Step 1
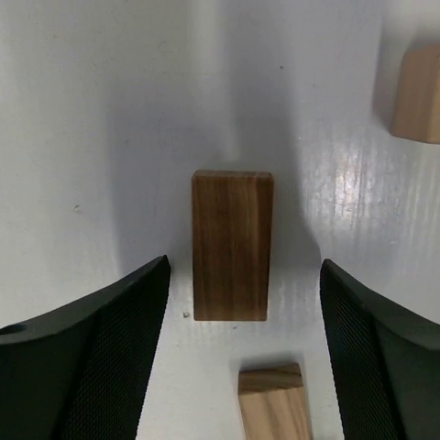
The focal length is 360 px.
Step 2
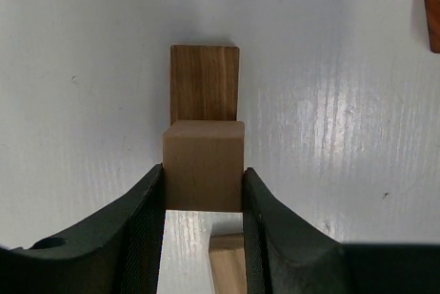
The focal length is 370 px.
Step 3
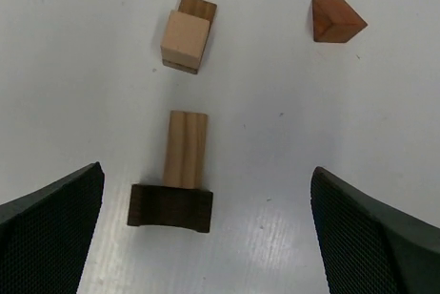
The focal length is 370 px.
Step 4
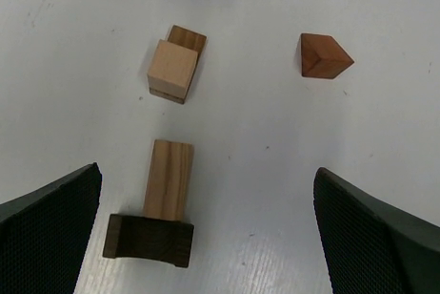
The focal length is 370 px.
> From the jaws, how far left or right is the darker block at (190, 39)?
0.020 m to the left
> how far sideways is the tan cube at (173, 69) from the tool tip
0.029 m to the left
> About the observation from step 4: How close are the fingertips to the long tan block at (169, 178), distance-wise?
About 0.140 m
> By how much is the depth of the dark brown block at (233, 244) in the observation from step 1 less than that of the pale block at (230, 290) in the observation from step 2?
0.050 m
